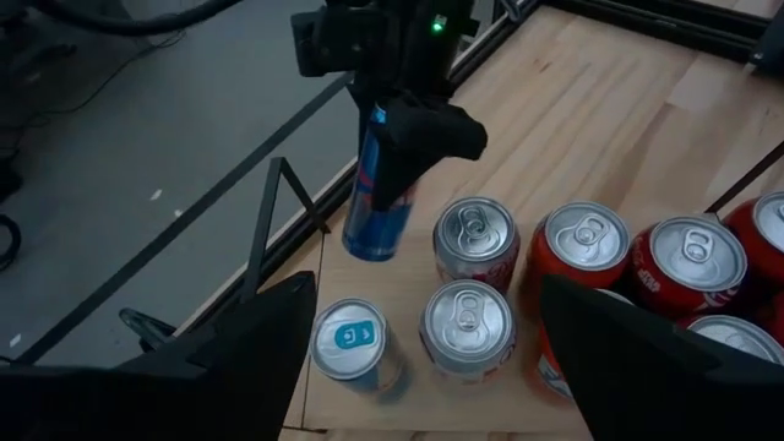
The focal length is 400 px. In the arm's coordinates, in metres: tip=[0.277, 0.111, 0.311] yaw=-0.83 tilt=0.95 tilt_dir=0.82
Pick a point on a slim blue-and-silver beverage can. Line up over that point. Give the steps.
Slim blue-and-silver beverage can: pixel (365, 195)
Spot straight below the gripper: (446, 428)
Gap right in the picture ~ -0.049 m
Gap up in the picture ~ 0.145 m
Picture right, in the arm's axes = (cos(yaw), sin(yaw)) = (cos(-0.83), sin(-0.83)) = (0.675, -0.738)
Picture up, in the arm's axes = (-sin(yaw), cos(yaw)) = (0.738, 0.675)
Move = gap right * picture right + gap up * picture up = -0.049 * (0.675, -0.738) + 0.145 * (0.738, 0.675) = (0.074, 0.134) m
Target = tip + move = (0.277, 0.111) + (0.074, 0.134) = (0.351, 0.245) m
Length of the move = sqrt(0.074**2 + 0.134**2) = 0.153 m
Lined up before moving (within 0.02 m)? 0.153 >= 0.02, so no
